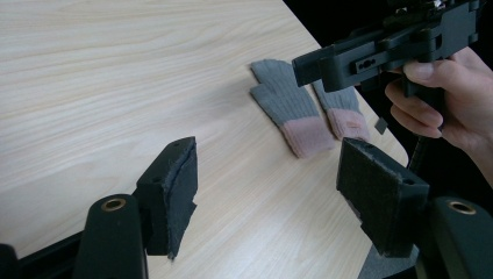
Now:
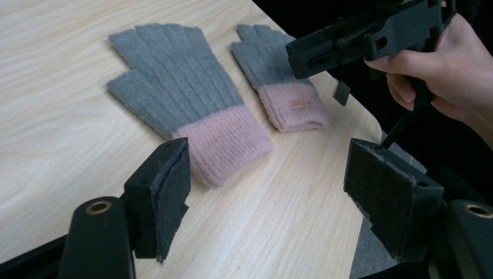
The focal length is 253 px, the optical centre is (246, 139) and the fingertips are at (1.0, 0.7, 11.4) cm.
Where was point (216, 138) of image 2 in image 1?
[306, 131]
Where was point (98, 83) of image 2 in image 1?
[244, 87]
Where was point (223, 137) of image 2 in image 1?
[309, 132]
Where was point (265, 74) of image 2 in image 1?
[332, 101]
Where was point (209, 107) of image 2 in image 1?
[301, 113]
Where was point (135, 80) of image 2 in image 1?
[264, 90]
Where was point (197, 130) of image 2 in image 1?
[295, 124]
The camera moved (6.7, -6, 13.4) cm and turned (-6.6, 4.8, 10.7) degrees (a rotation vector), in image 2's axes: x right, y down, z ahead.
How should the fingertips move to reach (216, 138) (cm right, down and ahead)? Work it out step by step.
In image 1: (306, 131)
Lens distortion: small
With the camera's turn undone = (306, 131) rotated by (6.6, -4.8, -10.7) degrees = (279, 93)
Shift in x = 279 - 216 = 63 px
Pixels from centre = 279 - 246 = 33 px
Depth = (focal length * move right - pixels from centre * move ahead) / shift = (253 * 6.7 - 33 * 13.4) / 63 = (1695.1 - 442.2) / 63 = 1252.9 / 63 = 19.9 cm
Right of the camera = (x - centre x) * depth / focal length = (216 - 246) * 19.9 / 253 = -2.4 cm
Down from the camera = (y - centre y) * depth / focal length = (138 - 139) * 19.9 / 253 = -0.1 cm
Offset = (right, down, depth) - fingertips = (-2.4, -0.1, 19.9) - (1.0, 0.7, 11.4) = (-3.4, -0.8, 8.5) cm
Would closing now pinch that exact spot? no
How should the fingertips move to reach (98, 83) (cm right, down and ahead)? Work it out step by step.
In image 1: (244, 87)
Lens distortion: small
With the camera's turn undone = (244, 87) rotated by (6.6, -4.8, -10.7) degrees = (210, 59)
Shift in x = 210 - 98 = 112 px
Pixels from centre = 210 - 246 = -36 px
Depth = (focal length * move right - pixels from centre * move ahead) / shift = (253 * 6.7 - (-36) * 13.4) / 112 = (1695.1 - (-482.4)) / 112 = 2177.5 / 112 = 19.4 cm
Right of the camera = (x - centre x) * depth / focal length = (98 - 246) * 19.4 / 253 = -11.3 cm
Down from the camera = (y - centre y) * depth / focal length = (83 - 139) * 19.4 / 253 = -4.3 cm
Offset = (right, down, depth) - fingertips = (-11.3, -4.3, 19.4) - (1.0, 0.7, 11.4) = (-12.3, -5.0, 8.0) cm
Would closing now pinch that exact spot? no
